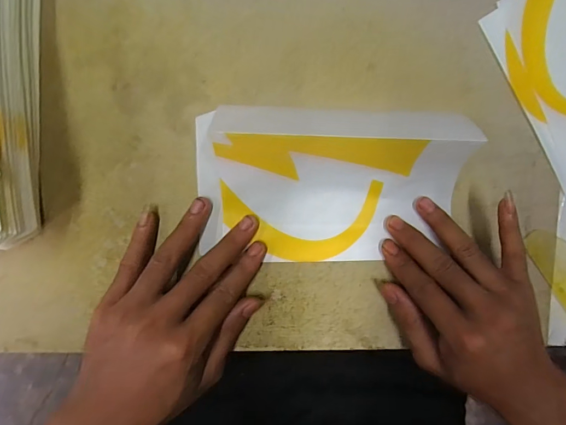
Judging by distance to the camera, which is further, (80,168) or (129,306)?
(80,168)

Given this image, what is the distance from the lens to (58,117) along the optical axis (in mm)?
281

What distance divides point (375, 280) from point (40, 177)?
25.2 cm

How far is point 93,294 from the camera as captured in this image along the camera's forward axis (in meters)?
0.292

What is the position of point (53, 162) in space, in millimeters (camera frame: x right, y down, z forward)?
(-159, -35, 284)

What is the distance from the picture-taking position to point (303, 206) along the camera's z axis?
0.911ft

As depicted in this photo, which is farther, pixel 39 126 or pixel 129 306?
pixel 39 126

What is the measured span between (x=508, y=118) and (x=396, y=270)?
146mm

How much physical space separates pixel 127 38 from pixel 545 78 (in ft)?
1.011

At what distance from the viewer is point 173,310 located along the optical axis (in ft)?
0.816

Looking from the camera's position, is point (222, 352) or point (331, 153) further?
point (222, 352)

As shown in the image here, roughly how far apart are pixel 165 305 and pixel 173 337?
0.021 meters

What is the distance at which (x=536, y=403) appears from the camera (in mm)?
245

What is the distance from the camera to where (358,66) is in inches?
10.76

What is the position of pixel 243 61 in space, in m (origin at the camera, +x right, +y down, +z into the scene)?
(-0.027, -0.108, 0.274)

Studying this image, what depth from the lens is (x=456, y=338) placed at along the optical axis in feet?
0.754

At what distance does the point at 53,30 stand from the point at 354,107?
213 mm

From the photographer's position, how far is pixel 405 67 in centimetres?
27.4

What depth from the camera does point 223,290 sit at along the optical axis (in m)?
0.264

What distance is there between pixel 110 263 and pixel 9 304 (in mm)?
78

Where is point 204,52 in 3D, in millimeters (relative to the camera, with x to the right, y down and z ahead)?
(-54, -112, 272)
